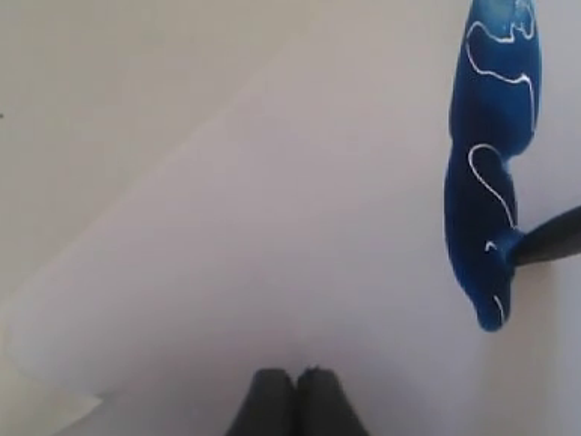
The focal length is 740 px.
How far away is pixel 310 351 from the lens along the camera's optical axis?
0.458 feet

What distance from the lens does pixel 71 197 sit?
132 mm

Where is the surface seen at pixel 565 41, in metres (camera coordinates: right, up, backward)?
(0.068, 0.044, -0.186)

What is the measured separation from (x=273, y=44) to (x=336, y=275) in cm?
5.1

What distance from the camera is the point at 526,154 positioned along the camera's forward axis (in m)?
0.171

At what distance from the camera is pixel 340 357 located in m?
0.141

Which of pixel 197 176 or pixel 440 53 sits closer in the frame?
pixel 197 176

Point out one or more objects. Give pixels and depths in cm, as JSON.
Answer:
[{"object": "paper", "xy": [316, 202], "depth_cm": 14.9}]

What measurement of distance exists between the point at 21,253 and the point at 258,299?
4.3cm

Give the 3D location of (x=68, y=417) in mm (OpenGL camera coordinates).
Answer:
(-36, -33, -121)

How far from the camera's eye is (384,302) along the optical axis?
0.148 metres

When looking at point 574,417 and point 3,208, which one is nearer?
point 3,208

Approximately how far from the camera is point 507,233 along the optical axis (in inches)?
6.44

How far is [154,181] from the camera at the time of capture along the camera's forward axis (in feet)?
0.454

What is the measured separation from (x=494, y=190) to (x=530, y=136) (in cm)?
1.9

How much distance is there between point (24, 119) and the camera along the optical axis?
133 millimetres

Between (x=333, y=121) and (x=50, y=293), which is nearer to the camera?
(x=50, y=293)

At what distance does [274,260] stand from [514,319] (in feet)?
0.179
